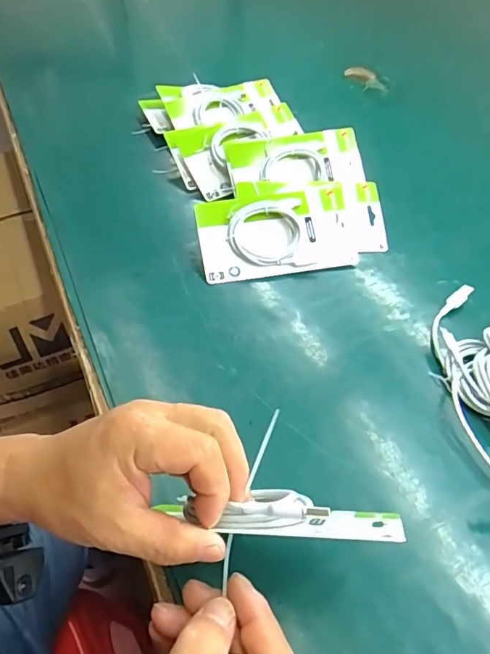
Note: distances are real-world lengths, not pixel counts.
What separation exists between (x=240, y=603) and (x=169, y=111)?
0.662 metres

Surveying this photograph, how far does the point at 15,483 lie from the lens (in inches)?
10.10

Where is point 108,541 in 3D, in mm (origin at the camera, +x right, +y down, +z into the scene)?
(-72, 113, 250)

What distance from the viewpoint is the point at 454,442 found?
427 mm

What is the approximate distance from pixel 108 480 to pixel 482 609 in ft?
0.932

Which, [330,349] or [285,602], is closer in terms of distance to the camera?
[285,602]

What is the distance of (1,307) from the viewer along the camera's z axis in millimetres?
721

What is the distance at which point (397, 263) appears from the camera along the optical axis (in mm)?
579

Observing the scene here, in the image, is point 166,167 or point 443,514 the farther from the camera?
point 166,167

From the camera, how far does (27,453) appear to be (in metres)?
0.269

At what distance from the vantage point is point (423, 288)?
0.551 meters

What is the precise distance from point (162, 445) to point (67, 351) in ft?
1.976

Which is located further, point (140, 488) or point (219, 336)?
point (219, 336)

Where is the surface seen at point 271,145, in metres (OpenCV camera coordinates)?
(0.034, -0.233, 0.624)

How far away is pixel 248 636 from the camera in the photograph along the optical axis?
0.795ft

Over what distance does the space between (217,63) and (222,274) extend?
3.796ft

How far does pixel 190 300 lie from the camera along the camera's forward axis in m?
0.525

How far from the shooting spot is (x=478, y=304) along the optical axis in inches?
20.92

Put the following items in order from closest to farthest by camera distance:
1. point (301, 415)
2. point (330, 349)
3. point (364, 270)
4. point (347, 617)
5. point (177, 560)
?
point (177, 560)
point (347, 617)
point (301, 415)
point (330, 349)
point (364, 270)

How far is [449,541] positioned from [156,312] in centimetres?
34.5

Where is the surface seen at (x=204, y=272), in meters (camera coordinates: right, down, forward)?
(-0.046, -0.061, 0.546)

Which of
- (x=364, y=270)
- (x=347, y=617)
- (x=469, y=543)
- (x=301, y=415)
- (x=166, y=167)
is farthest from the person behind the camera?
(x=166, y=167)
